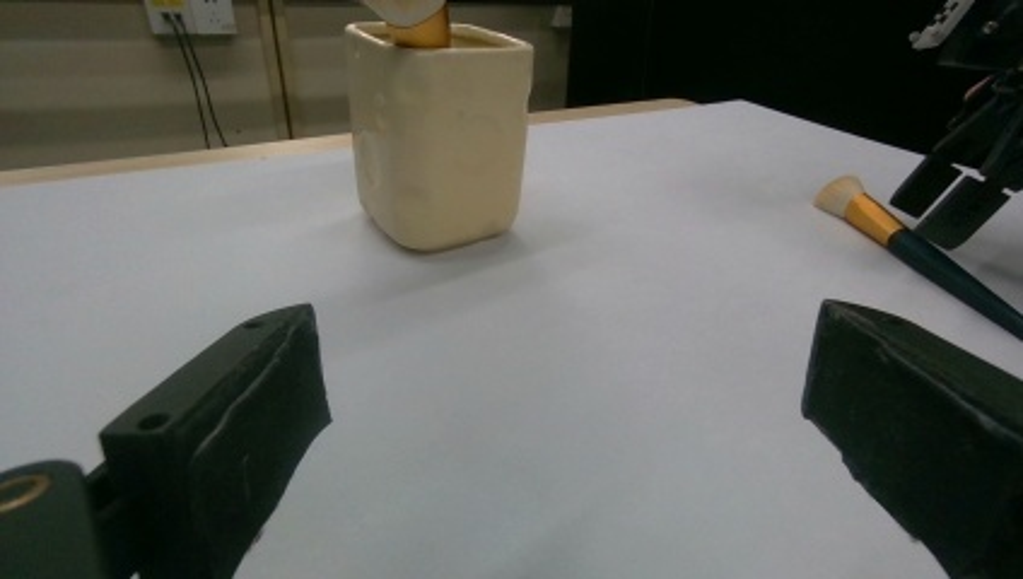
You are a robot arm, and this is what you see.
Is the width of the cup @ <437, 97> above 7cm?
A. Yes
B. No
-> A
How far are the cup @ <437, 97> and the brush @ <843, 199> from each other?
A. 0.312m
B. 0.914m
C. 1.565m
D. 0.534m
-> A
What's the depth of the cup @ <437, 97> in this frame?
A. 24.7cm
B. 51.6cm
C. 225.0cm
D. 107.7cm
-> A
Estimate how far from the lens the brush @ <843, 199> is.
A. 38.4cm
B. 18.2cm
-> A
